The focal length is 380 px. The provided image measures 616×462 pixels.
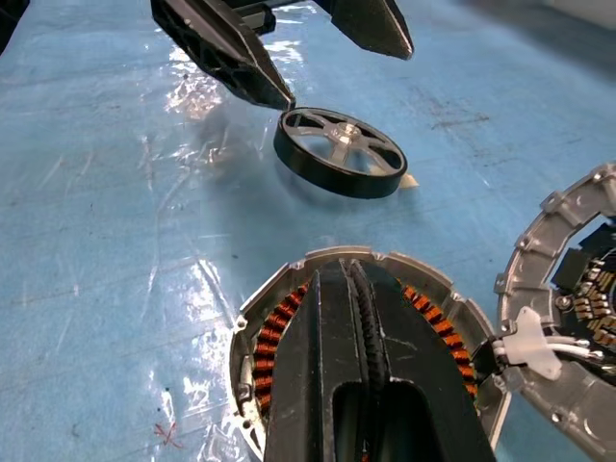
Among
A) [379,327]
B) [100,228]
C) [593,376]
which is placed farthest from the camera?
[100,228]

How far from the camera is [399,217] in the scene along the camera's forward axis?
23.2cm

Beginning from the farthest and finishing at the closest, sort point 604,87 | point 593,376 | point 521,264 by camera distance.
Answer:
point 604,87 → point 521,264 → point 593,376

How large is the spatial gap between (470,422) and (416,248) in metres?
0.167

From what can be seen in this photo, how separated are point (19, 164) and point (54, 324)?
0.438ft

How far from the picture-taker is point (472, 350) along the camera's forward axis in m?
0.146

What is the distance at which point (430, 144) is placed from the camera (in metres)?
0.284

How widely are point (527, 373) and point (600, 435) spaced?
25 mm

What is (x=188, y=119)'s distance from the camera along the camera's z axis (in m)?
0.282

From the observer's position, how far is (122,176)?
0.240 metres

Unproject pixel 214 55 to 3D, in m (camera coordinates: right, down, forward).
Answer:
(-0.038, -0.076, 0.160)

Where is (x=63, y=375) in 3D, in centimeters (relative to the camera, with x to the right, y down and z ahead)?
(-10.1, 5.9, 15.7)

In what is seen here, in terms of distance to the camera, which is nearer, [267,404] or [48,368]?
[267,404]

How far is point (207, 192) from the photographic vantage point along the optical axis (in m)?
0.233

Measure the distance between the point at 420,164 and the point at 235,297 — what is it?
0.163m

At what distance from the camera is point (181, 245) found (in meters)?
0.206

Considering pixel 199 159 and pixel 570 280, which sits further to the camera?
pixel 199 159

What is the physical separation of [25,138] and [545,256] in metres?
0.319

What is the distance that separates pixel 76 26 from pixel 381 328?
1.529 feet

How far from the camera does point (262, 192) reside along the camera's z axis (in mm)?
235

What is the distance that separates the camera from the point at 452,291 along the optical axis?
0.154 meters

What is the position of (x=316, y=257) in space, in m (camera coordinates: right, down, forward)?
(0.005, 0.010, 0.160)

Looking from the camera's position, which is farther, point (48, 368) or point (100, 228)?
point (100, 228)
